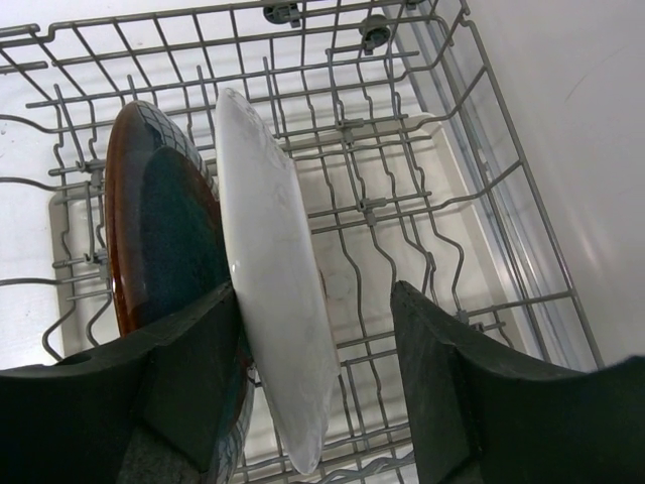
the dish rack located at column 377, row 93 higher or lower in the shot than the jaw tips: higher
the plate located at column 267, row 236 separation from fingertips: 2.7 cm
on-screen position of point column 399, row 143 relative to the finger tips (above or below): above
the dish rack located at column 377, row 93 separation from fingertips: 30.9 cm
